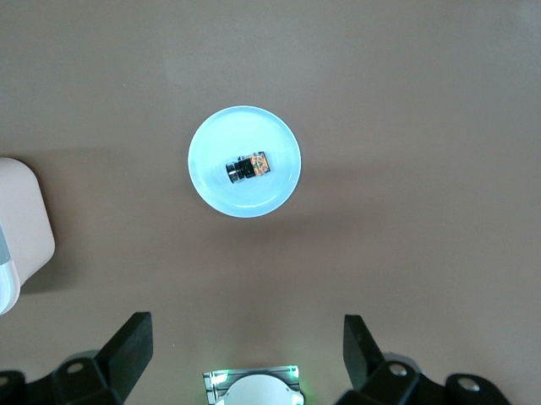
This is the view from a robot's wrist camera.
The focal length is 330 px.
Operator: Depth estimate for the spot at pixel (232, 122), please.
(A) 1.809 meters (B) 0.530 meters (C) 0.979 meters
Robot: B
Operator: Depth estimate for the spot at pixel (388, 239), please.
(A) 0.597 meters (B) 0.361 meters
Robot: A
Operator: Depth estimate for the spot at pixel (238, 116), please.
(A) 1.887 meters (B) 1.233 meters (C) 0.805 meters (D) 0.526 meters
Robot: D
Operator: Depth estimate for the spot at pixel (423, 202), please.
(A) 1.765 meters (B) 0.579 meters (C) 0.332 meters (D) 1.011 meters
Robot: B
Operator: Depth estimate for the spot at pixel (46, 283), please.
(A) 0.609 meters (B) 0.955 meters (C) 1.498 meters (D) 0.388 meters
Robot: A
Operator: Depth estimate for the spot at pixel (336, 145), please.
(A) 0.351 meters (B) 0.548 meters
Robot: B
